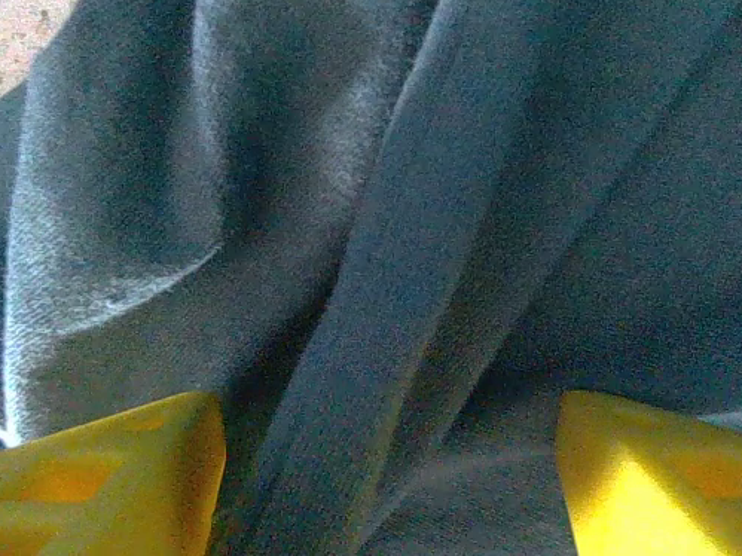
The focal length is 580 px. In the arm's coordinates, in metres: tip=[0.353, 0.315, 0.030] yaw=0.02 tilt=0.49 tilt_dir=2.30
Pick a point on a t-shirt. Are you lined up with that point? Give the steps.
T-shirt: pixel (467, 140)
Spot straight below the gripper: (388, 421)
Offset right in the image ≈ 0.014 m
Offset up in the image ≈ 0.044 m
Image right, in the arm's axes = (cos(yaw), sin(yaw)) = (cos(0.02), sin(0.02)) = (1.000, 0.020)
Image up, in the arm's axes = (-sin(yaw), cos(yaw)) = (-0.020, 1.000)
Move = offset right × image right + offset up × image up = 0.014 × (1.000, 0.020) + 0.044 × (-0.020, 1.000) = (0.013, 0.044) m
Target = tip + move = (0.353, 0.315) + (0.013, 0.044) = (0.366, 0.359) m
Distance to move = √(0.013² + 0.044²) = 0.046 m
Lined up (within 0.02 m)? 0.046 ≥ 0.02, so no
